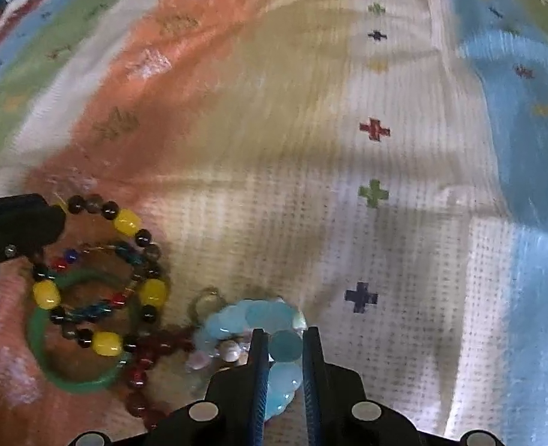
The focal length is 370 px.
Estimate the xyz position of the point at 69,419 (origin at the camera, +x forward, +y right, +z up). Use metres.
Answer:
(0.156, -0.113, -0.103)

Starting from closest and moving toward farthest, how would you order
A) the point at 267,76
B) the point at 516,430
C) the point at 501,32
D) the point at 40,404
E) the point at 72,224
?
the point at 516,430
the point at 40,404
the point at 72,224
the point at 267,76
the point at 501,32

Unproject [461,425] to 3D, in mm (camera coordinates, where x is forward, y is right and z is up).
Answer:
(138, 88, -94)

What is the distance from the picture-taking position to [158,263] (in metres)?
0.196

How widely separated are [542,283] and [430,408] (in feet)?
0.320

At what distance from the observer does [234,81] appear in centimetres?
25.8

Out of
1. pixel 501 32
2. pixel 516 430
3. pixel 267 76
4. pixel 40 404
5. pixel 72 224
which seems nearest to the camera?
pixel 516 430

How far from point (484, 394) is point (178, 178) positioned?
8.05 inches

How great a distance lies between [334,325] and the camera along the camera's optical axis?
0.169 m

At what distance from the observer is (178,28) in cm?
30.8

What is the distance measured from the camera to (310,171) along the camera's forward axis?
202mm

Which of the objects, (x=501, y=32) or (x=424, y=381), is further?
(x=501, y=32)

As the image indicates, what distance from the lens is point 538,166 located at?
199 millimetres

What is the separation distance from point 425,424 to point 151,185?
198 mm

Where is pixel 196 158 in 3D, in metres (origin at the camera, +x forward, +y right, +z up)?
(0.220, -0.047, 0.039)

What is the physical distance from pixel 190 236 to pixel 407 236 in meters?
0.116

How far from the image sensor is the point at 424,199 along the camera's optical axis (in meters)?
0.188

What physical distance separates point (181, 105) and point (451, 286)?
21.2 cm

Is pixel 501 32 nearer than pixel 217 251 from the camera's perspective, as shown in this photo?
No

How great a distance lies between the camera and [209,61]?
27.7 centimetres

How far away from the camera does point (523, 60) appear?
10.30 inches

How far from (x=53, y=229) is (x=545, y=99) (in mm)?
354

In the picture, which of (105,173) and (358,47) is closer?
(105,173)
